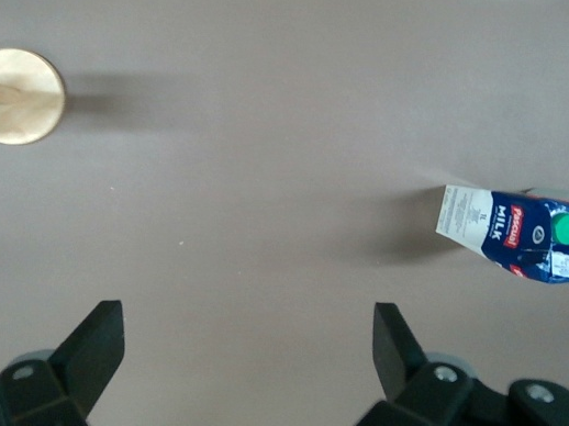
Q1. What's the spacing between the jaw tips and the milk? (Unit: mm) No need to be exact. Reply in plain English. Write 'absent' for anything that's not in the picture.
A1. About 388 millimeters.

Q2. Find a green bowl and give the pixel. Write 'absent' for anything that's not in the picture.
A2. absent

